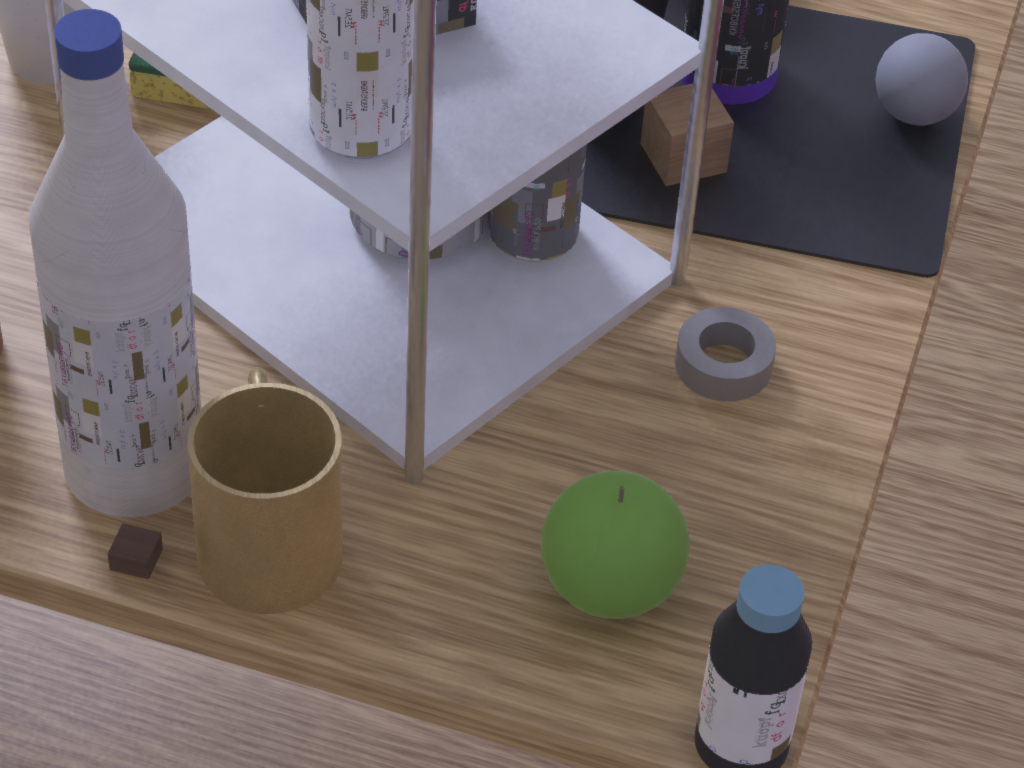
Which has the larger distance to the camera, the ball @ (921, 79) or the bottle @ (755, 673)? The ball
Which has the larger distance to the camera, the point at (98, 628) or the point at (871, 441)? The point at (98, 628)
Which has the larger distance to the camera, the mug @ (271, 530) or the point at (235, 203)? The point at (235, 203)
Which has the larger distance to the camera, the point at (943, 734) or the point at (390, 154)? The point at (943, 734)
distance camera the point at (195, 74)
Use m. 1.28 m
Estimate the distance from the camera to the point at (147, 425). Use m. 1.25 m
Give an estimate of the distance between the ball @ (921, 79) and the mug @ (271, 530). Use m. 0.53 m
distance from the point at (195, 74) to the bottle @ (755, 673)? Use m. 0.43 m
